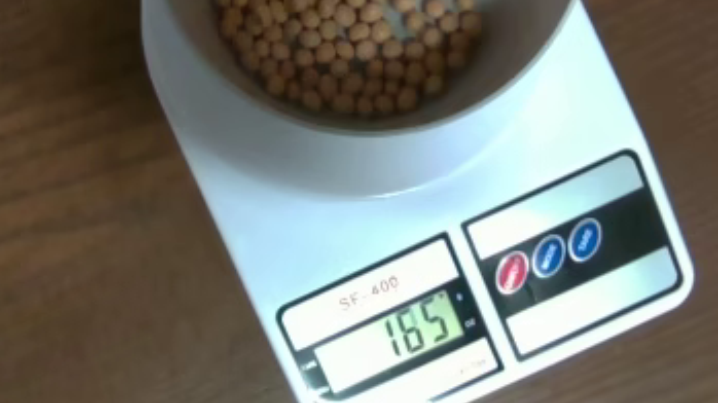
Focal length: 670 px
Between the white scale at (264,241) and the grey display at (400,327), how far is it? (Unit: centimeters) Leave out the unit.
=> 5.8
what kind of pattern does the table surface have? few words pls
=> dark brown wood grain
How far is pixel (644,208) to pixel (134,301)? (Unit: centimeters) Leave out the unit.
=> 19.3
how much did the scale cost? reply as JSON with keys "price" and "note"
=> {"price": null, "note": "can't tell the price from the photo"}
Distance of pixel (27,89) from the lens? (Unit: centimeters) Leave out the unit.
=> 25.4
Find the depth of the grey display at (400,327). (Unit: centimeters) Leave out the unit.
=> 24.2
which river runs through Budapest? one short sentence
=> The Danube runs through Budapest.
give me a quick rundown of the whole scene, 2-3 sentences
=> A white digital kitchen scale sits at an angle on a brown wooden surface. On top of it is a pale round bowl holding lots of small, round tan pieces. The scale's front has a lit digital readout and a panel of coloured buttons.
